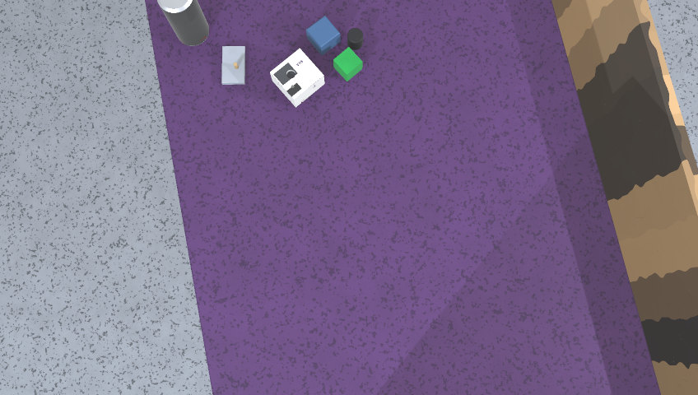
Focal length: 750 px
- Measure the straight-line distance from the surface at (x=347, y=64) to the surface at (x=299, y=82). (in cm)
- 8.2 cm
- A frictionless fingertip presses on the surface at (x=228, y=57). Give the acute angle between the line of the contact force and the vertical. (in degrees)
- 0°
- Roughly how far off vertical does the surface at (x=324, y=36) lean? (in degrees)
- 89°
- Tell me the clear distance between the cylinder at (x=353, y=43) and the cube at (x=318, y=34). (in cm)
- 1.1 cm
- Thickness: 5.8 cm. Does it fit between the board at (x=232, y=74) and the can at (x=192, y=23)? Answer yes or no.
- no
